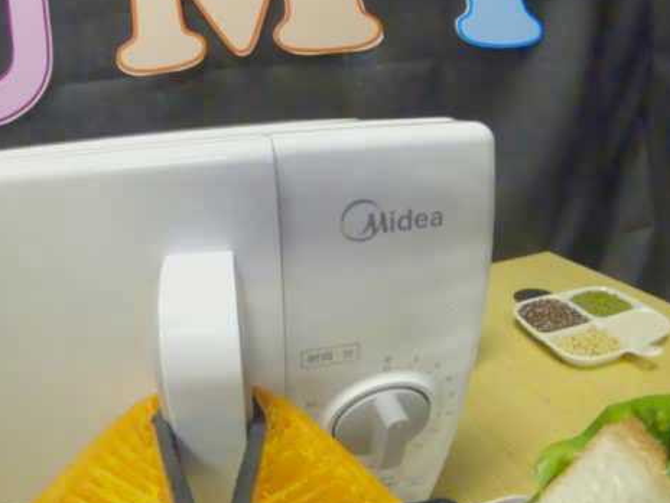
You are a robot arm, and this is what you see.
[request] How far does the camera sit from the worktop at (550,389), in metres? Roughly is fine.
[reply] 0.38 m
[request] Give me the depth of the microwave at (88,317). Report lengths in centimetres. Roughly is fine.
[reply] 13 cm
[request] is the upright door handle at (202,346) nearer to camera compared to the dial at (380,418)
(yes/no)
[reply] yes
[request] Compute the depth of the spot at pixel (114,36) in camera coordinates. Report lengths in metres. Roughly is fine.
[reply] 0.52 m
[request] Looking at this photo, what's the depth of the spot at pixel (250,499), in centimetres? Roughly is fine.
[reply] 9 cm
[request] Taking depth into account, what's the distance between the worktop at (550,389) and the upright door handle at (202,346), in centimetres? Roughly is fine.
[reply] 38 cm
